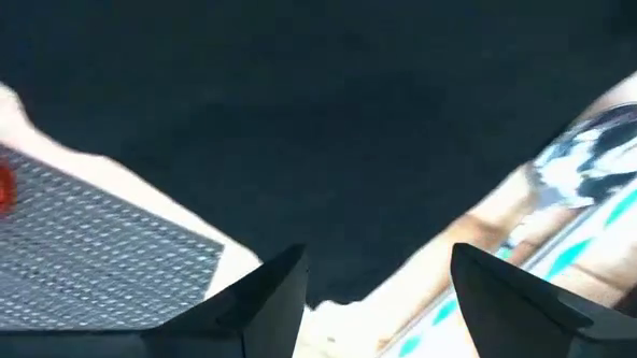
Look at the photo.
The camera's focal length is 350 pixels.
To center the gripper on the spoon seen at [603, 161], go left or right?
My answer: right.
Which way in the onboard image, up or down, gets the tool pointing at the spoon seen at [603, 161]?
It has to go up to point at the spoon seen at [603, 161].
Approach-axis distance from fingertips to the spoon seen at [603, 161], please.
About 47 millimeters along the axis.
